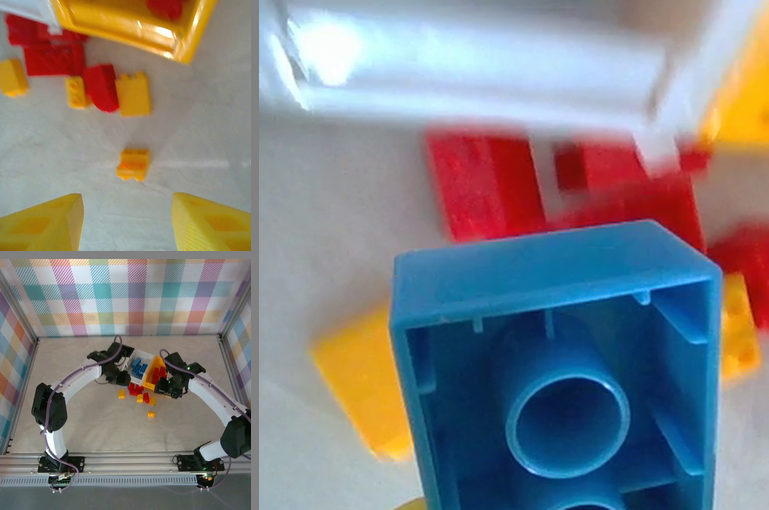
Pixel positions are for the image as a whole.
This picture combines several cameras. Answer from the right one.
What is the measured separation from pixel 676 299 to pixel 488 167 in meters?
0.12

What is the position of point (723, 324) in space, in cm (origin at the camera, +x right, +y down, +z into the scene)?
(6.6, 2.2, 20.1)

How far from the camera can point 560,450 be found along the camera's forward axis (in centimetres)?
7.0

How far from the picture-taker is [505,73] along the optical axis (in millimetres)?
169

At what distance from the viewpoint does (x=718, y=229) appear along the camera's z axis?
231mm

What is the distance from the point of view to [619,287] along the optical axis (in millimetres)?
65

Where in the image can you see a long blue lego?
(555, 352)

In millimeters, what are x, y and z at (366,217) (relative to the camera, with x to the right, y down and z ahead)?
(-44, -11, 206)

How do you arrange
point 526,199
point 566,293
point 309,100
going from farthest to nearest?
point 526,199
point 309,100
point 566,293

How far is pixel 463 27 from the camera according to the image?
16.7 cm

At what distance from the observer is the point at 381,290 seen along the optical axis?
0.683ft

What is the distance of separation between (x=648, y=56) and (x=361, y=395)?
12.5 centimetres

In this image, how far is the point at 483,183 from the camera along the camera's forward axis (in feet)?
0.60

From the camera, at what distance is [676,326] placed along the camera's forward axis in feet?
0.23

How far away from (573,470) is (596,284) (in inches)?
0.80

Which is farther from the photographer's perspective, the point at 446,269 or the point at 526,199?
the point at 526,199

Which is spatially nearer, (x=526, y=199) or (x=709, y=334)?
(x=709, y=334)

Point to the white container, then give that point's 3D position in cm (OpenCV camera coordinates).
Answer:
(471,69), at (-1.0, -4.6, 16.8)

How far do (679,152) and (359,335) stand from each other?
0.11m
